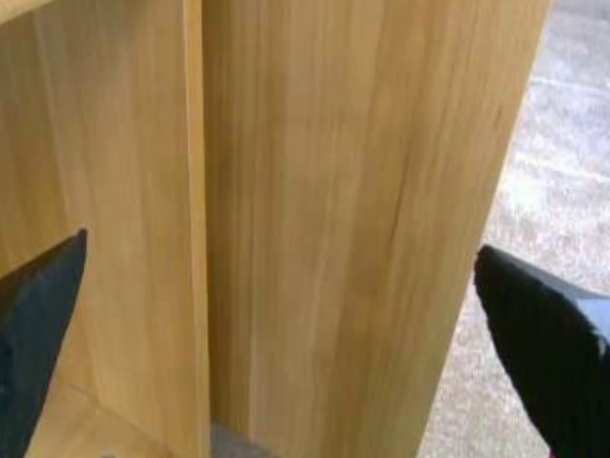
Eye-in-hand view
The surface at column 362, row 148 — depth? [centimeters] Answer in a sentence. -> The depth of the surface at column 362, row 148 is 35.8 centimeters.
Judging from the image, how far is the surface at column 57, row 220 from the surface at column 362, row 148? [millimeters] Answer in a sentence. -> Measured in 3D, the distance from the surface at column 57, row 220 to the surface at column 362, row 148 is 232 millimeters.
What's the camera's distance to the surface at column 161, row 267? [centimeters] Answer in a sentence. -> From the lens, the surface at column 161, row 267 is about 33.3 centimeters away.
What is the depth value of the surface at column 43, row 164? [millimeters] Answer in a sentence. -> In this image, the depth of the surface at column 43, row 164 is roughly 345 millimeters.
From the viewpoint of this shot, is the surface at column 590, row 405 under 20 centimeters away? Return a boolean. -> true
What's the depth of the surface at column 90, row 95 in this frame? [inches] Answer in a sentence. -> From the lens, the surface at column 90, row 95 is about 11.8 inches away.
